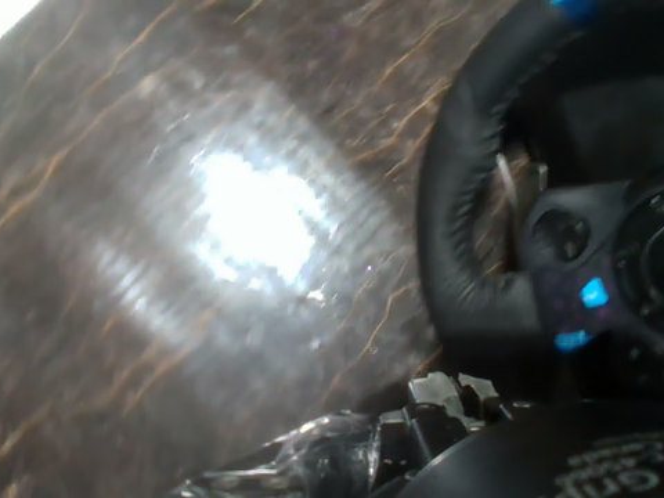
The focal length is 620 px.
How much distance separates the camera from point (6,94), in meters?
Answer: Depth: 0.427 meters.
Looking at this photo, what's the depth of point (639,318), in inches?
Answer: Looks like 11.2 inches.
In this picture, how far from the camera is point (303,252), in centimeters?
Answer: 42.4 centimeters, roughly.
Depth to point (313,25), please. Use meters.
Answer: Approximately 0.429 meters.
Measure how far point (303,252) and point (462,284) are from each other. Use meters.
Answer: I get 0.129 meters.
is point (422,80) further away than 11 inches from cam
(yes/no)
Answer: Yes.
